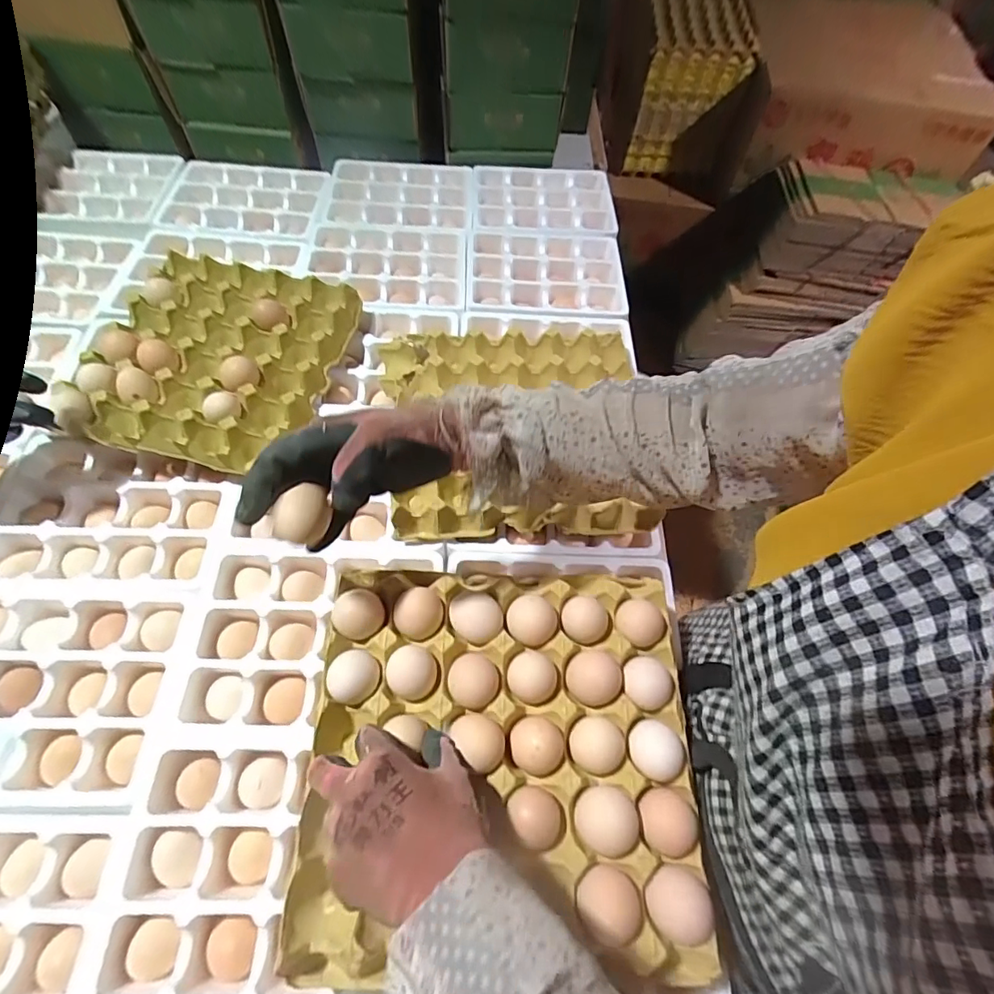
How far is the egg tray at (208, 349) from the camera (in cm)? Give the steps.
Edges: (58, 421), (360, 300)
Actual span: about 40.8 cm
Apparent span = sqrt((360 - 58)^2 + (421 - 300)^2) = 325 px
Focal length: about 500 px
Depth = focal length * actual span / apparent span = 500 * 40.8 / 325 = 62.8 cm
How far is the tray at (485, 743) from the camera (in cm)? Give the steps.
Edges: (283, 921), (712, 921)
Actual span: about 33.6 cm
Apparent span = 712 - 283 = 429 px
Depth = focal length * actual span / apparent span = 500 * 33.6 / 429 = 39.2 cm
